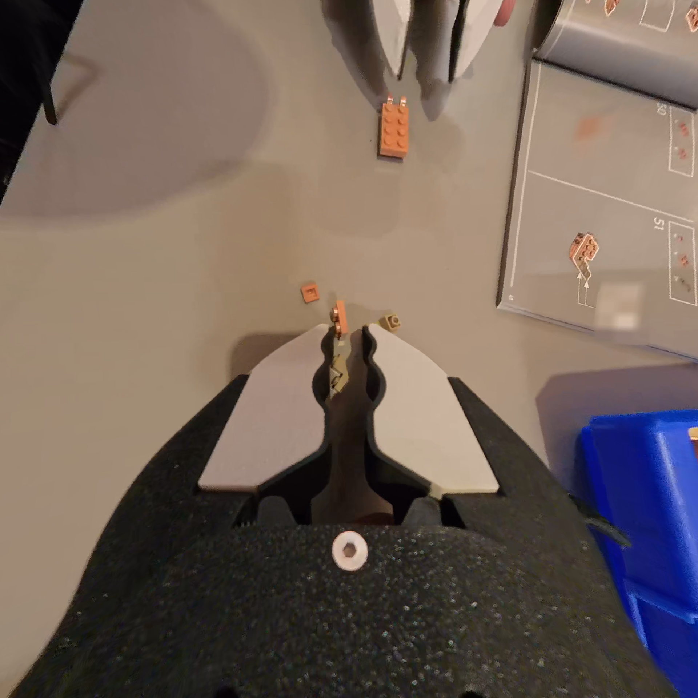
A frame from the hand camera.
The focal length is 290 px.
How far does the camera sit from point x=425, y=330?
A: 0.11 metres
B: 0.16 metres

B

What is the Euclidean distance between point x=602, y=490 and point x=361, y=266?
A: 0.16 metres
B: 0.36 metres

A

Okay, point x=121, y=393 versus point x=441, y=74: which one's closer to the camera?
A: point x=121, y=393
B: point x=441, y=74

A

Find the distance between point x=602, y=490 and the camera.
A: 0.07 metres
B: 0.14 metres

B

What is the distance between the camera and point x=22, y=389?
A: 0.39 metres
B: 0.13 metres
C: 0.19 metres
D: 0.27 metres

B

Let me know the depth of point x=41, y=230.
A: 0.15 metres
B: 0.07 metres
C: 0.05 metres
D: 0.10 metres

A

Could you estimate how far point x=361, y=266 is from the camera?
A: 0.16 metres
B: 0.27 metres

A

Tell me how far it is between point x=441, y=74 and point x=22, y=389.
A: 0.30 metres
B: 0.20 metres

A

